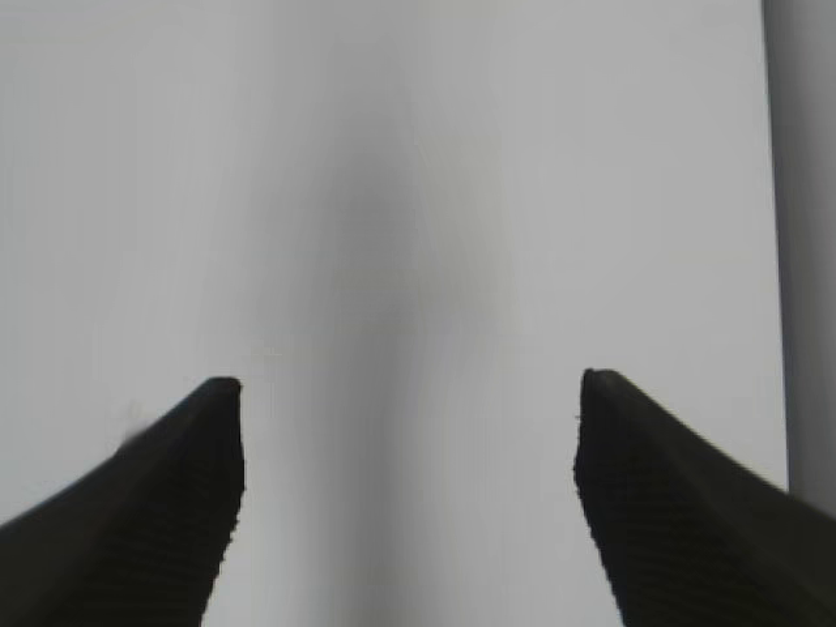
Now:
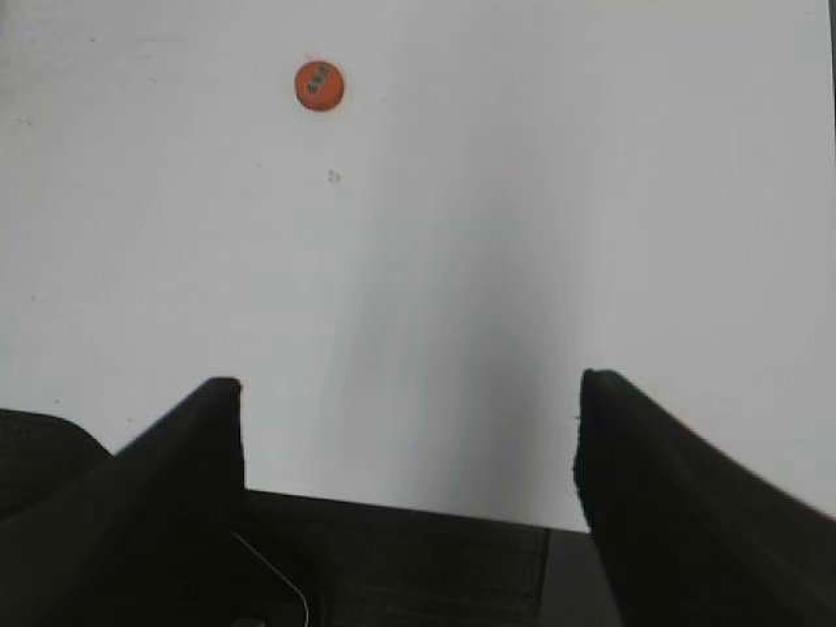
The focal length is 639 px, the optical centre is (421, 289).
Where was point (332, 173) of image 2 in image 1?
out of view
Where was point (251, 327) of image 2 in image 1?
out of view
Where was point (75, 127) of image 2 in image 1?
out of view
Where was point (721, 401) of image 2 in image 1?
out of view
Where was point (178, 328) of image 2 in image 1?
out of view
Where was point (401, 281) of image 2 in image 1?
out of view
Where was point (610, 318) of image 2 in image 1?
out of view
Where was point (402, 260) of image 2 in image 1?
out of view
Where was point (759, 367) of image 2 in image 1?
out of view
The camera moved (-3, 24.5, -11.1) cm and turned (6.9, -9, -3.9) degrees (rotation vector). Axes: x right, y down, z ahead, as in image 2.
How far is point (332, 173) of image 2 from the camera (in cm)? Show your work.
Match in image 1: out of view, so can't triangulate
Depth ≈ 38.3 cm
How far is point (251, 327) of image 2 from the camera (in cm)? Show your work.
Match in image 1: out of view, so can't triangulate
Depth ≈ 35.8 cm
